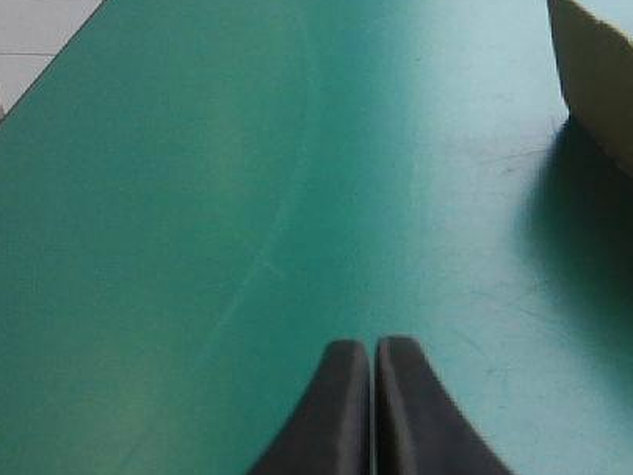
Where along the depth axis is the spot at pixel (541, 182), counting from the camera? A rough figure will do.
43 centimetres
What depth does the camera see the spot at pixel (94, 456) at? A rough figure will do.
31 centimetres
Depth estimate for the spot at pixel (384, 27), please. A rough figure will do.
58 centimetres
Check which of the spot at pixel (444, 397) and the spot at pixel (522, 10) is farther from the camera.
the spot at pixel (522, 10)
Which lies at a shorter distance from the camera: the spot at pixel (254, 66) or the spot at pixel (452, 469)?
the spot at pixel (452, 469)
The spot at pixel (444, 397) and the spot at pixel (541, 182): distance? A rough figure will do.
35 centimetres
how far is the spot at pixel (522, 10) from the spot at pixel (452, 469) in real life
A rough figure will do.
56 centimetres
